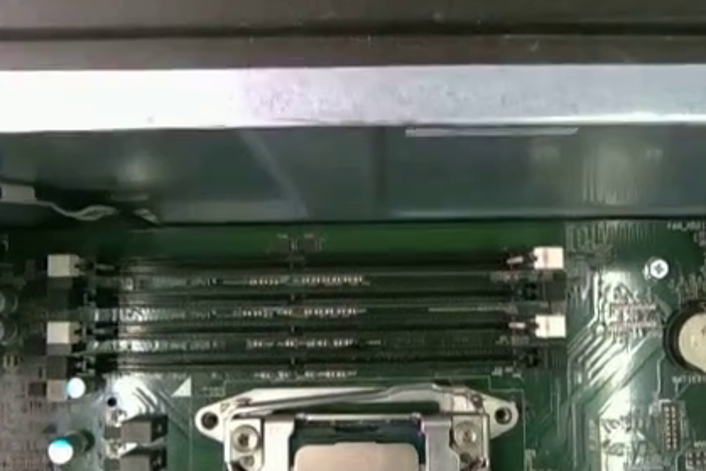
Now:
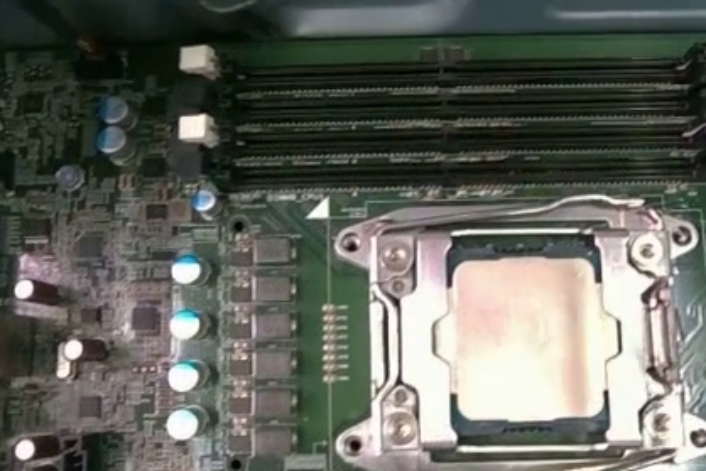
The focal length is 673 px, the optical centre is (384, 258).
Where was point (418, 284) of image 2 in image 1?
[264, 463]
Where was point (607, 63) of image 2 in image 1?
[443, 256]
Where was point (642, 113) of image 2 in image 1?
[474, 302]
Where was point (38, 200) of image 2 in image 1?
out of view
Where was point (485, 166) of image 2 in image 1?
[330, 352]
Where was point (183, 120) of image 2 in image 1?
[50, 327]
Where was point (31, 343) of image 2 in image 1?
out of view
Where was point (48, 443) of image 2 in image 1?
out of view
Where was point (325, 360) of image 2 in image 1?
out of view
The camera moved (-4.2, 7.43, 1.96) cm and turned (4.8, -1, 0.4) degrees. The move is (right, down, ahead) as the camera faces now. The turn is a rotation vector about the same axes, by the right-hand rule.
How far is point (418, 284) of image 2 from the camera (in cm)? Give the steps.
Match in image 1: (264, 463)
Lens distortion: small
Without the rotation = (264, 463) rotated by (-4.8, 1, -0.4) degrees = (274, 526)
Disparity in y = 526 - 284 = 242 px
Pixels from centre = 526 - 258 = 268 px
Depth = (focal length * move down - pixels from centre * move ahead) / disparity = (673 * 7.43 - 268 * 1.96) / 242 = (5000.39 - 525.28) / 242 = 4475.11 / 242 = 18.5 cm
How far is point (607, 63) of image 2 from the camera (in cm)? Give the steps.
Match in image 1: (443, 256)
Lens distortion: small
Without the rotation = (443, 256) rotated by (-4.8, 1, -0.4) degrees = (455, 312)
Disparity in y = 312 - 63 = 249 px
Pixels from centre = 312 - 258 = 54 px
Depth = (focal length * move down - pixels from centre * move ahead) / disparity = (673 * 7.43 - 54 * 1.96) / 249 = (5000.39 - 105.84) / 249 = 4894.55 / 249 = 19.7 cm
